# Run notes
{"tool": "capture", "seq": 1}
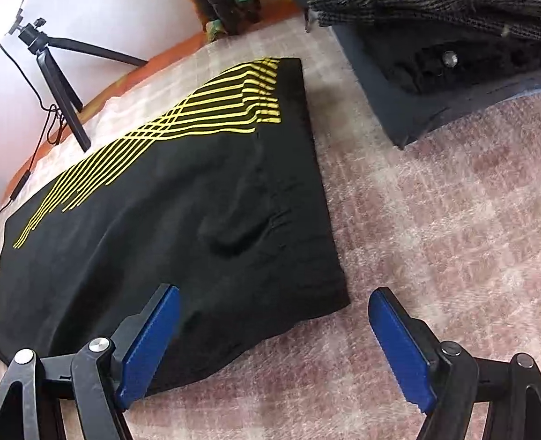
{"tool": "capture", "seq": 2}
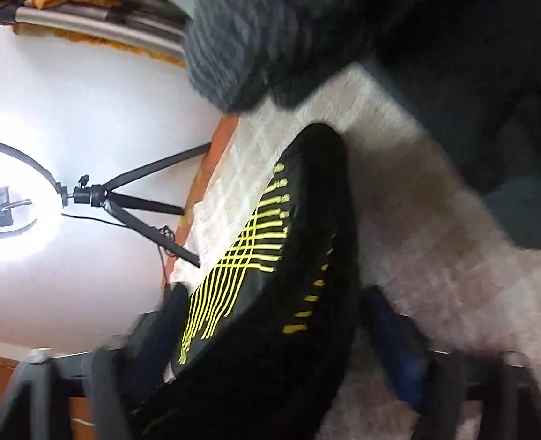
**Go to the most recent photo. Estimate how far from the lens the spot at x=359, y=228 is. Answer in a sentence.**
Along the camera's viewing axis, the spot at x=359, y=228 is 12 centimeters out.

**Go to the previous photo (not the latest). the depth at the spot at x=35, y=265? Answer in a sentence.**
From the look of it, the spot at x=35, y=265 is 23 centimeters from the camera.

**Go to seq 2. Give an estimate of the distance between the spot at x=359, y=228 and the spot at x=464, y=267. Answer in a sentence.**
The spot at x=359, y=228 and the spot at x=464, y=267 sit about 5 centimeters from each other.

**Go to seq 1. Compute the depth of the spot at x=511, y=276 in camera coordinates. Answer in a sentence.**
The camera's distance to the spot at x=511, y=276 comes out to 9 centimeters.

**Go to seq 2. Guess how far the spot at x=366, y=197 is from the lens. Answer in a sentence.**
The camera sees the spot at x=366, y=197 at a depth of 12 centimeters.

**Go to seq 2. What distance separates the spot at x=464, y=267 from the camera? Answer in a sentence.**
Seen from the camera, the spot at x=464, y=267 lies at a depth of 7 centimeters.

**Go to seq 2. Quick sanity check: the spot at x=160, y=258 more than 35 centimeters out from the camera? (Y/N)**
Y

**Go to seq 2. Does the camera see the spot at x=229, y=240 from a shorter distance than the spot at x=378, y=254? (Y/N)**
N

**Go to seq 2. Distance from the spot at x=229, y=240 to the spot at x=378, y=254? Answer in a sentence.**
The distance from the spot at x=378, y=254 to the spot at x=229, y=240 is 17 centimeters.

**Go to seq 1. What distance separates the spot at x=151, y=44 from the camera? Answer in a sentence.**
The distance between the lens and the spot at x=151, y=44 is 34 centimeters.

